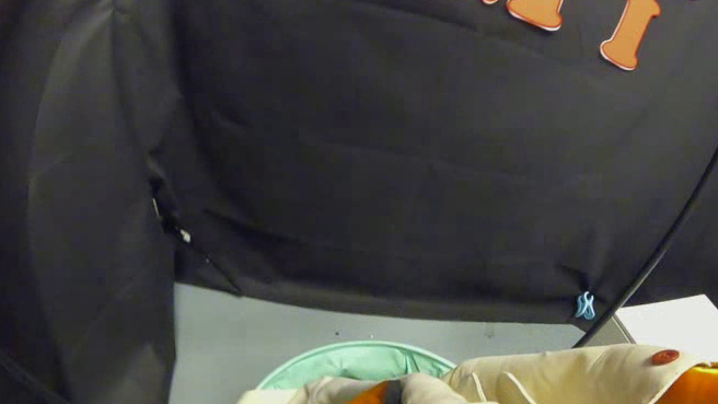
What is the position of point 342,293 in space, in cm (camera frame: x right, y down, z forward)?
(-5.7, 32.2, 105.2)

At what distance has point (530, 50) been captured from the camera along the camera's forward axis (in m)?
0.62

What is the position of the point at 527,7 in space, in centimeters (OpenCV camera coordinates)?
(32.8, -47.3, 56.1)

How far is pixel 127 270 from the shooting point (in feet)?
2.47

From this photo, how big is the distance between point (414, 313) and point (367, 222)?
1.299ft

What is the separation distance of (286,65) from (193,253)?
0.73m

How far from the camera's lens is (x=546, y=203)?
786mm

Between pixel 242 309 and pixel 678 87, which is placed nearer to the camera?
pixel 678 87

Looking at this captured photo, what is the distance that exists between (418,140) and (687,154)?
0.73 metres

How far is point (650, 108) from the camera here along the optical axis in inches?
23.59

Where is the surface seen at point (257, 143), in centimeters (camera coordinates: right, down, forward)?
(-23.9, -15.5, 78.8)

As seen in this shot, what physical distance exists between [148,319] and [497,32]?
121.0 centimetres

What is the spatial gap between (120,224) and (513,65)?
3.266 ft

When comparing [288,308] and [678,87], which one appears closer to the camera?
[678,87]

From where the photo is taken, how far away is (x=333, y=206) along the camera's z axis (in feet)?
2.83

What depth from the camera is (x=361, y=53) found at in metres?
0.65

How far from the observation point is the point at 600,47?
1.878 feet

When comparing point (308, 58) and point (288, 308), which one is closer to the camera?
point (308, 58)

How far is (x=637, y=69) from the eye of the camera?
563mm

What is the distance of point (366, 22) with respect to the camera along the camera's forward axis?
61.0cm

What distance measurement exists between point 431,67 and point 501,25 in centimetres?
18.4
